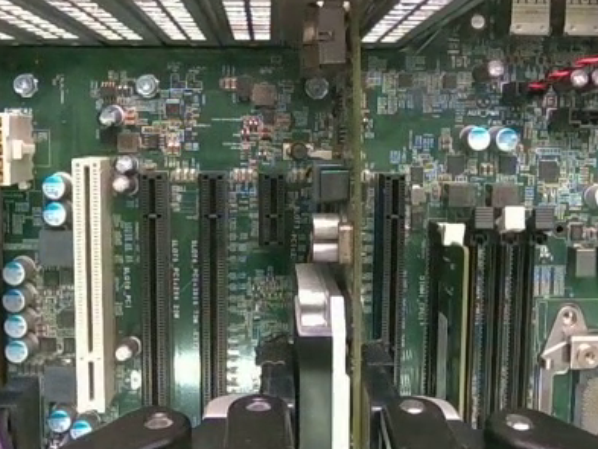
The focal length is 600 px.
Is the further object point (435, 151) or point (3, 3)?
point (435, 151)

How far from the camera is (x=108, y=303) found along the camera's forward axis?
0.207 meters

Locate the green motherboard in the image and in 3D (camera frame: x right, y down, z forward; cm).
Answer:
(183,114), at (-4.0, -3.8, 20.4)

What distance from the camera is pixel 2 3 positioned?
0.443ft

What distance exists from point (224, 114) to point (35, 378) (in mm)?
114

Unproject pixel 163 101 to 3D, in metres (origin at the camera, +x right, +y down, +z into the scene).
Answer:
(-0.047, -0.043, 0.204)

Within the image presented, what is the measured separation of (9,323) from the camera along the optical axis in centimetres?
20.5

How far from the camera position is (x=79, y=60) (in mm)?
200

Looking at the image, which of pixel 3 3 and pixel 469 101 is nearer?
pixel 3 3

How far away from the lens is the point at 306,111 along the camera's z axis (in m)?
0.206

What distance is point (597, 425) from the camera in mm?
226

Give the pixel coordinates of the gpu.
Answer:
[321, 341]

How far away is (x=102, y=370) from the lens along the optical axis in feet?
0.667

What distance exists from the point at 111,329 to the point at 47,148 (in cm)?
6.7

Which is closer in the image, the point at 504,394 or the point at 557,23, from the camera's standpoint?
the point at 557,23

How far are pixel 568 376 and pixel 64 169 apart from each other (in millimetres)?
195

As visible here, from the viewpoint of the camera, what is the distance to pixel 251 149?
207 millimetres

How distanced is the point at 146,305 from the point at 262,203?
0.179 feet

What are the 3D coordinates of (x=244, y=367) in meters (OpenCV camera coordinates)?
(-0.020, 0.051, 0.219)
